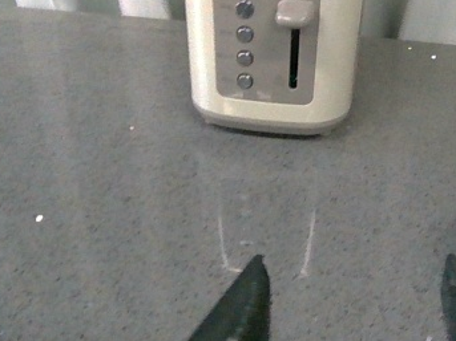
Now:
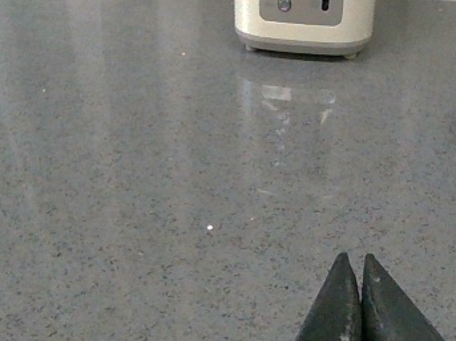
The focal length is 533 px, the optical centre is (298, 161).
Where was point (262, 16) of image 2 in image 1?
[220, 92]
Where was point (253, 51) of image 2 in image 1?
[211, 125]
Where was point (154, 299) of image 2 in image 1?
out of view
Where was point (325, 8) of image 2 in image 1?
[292, 86]
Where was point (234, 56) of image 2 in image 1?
[190, 132]
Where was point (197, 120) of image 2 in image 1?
[133, 236]
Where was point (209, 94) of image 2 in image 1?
[153, 193]
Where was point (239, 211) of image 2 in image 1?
out of view
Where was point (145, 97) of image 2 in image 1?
[77, 197]
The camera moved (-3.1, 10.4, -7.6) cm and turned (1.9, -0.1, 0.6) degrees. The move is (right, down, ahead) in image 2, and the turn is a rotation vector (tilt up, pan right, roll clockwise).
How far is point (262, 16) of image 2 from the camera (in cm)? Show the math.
Same point in image 1: (220, 92)
Lens distortion: small
Without the rotation = (220, 92) rotated by (-1.9, 0.1, -0.6) degrees = (221, 111)
Shift in y = 111 − 16 = 95 px
Pixels from centre = 111 − 161 = -50 px
Depth = (focal length × move down − pixels from centre × move ahead) ÷ shift = (533 × 10.4 − (-50) × (-7.6)) ÷ 95 = (5543.2 − 380) ÷ 95 = 5163.2 ÷ 95 = 54.3 cm
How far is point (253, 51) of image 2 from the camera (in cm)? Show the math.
Same point in image 1: (211, 125)
Lens distortion: small
Without the rotation = (211, 125) rotated by (-1.9, 0.1, -0.6) degrees = (212, 144)
Shift in y = 144 − 51 = 93 px
Pixels from centre = 144 − 161 = -17 px
Depth = (focal length × move down − pixels from centre × move ahead) ÷ shift = (533 × 10.4 − (-17) × (-7.6)) ÷ 93 = (5543.2 − 129.2) ÷ 93 = 5414 ÷ 93 = 58.2 cm
